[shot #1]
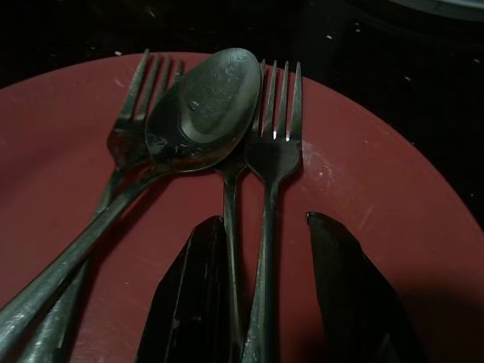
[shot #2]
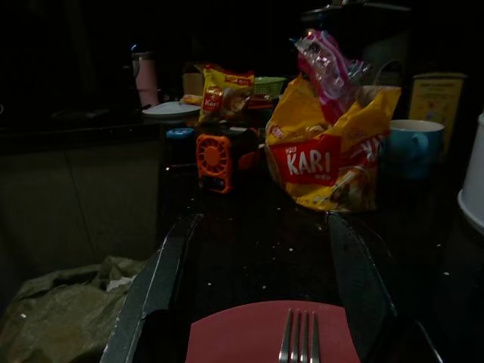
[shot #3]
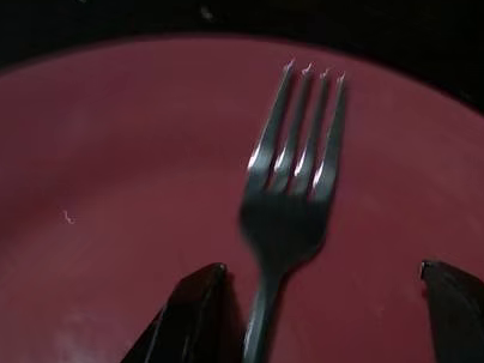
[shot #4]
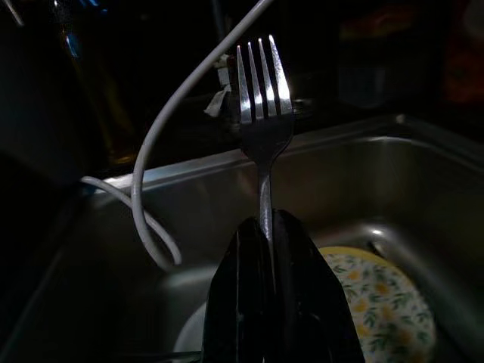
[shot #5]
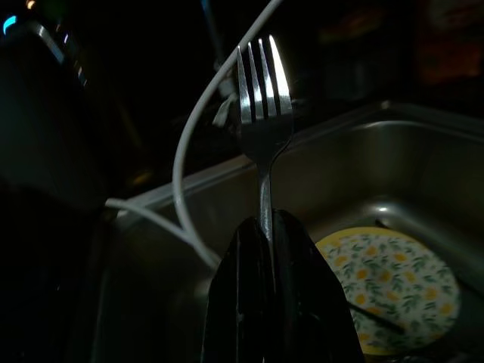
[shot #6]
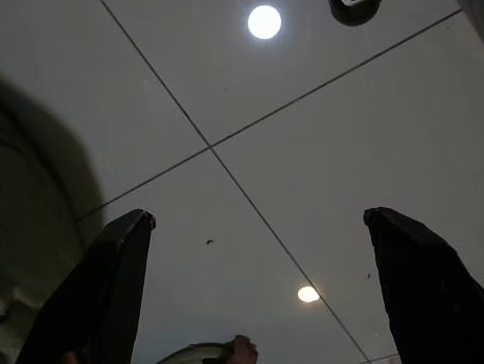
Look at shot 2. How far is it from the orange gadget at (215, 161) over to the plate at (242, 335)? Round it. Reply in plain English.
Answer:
Best guess: 0.28 m.
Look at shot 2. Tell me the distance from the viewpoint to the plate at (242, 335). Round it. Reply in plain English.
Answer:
0.20 m or so.
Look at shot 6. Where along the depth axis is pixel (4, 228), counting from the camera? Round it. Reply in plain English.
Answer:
Approximately 0.51 m.
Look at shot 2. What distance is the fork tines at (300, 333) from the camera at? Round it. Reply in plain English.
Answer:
Its depth is about 0.19 m.
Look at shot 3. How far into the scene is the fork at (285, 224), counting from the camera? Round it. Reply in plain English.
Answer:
About 0.11 m.
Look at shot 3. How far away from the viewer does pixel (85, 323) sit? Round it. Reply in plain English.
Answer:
Depth: 0.10 m.
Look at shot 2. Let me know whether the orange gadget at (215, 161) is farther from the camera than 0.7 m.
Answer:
no
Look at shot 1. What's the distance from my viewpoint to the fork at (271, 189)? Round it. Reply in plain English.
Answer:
I'd estimate 0.11 m.
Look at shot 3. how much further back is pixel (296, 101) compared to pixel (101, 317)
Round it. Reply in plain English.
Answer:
Depth difference is 0.03 m.
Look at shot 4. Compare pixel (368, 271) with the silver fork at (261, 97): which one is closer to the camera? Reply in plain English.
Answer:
Going with the silver fork at (261, 97).
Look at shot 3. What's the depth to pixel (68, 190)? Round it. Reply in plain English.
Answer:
About 0.12 m.
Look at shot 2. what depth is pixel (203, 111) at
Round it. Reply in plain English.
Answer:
Somewhere near 0.92 m.
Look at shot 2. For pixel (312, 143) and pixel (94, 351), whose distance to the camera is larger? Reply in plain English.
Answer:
That's pixel (94, 351).
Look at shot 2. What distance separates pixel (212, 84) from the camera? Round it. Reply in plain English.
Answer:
It's roughly 0.89 m from the lens.
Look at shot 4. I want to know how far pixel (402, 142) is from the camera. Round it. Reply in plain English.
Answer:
I'd estimate 0.43 m.
